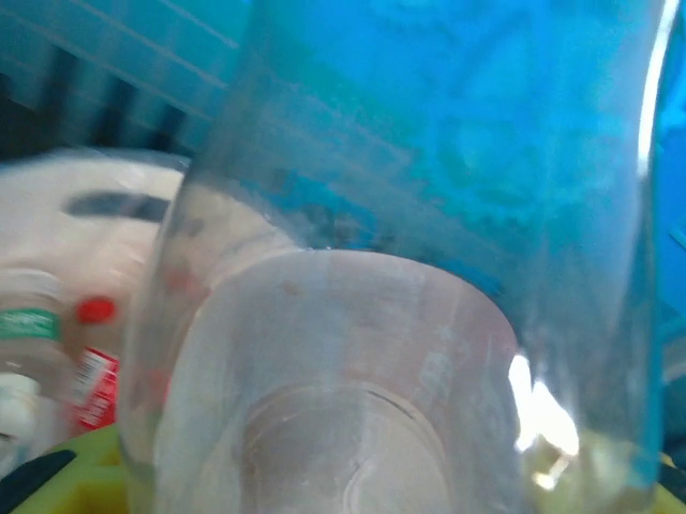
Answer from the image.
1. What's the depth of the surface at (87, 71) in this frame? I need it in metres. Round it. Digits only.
0.33
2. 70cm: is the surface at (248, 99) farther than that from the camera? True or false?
false
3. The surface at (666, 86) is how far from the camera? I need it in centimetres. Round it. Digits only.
39
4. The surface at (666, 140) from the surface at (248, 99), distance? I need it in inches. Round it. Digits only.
17
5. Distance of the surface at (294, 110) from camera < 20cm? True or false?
false
